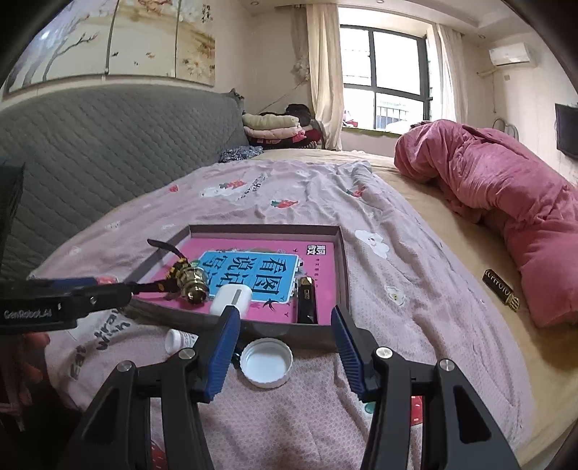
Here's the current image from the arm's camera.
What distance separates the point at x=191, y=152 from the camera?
43.2 inches

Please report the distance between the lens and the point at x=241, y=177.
32.7 inches

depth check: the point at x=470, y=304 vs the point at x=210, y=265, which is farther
the point at x=210, y=265

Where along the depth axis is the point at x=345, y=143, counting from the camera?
101.6 inches

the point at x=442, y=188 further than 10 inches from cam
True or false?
true

